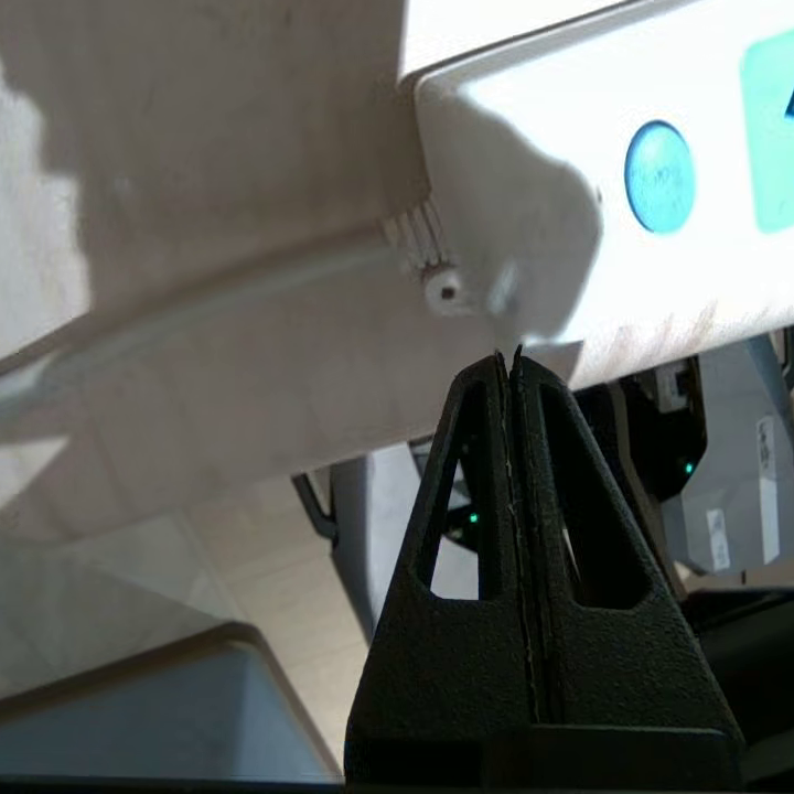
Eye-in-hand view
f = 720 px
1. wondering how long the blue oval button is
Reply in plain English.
Roughly 1.9 cm at its longest.
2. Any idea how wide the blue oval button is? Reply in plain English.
About 1.3 cm.
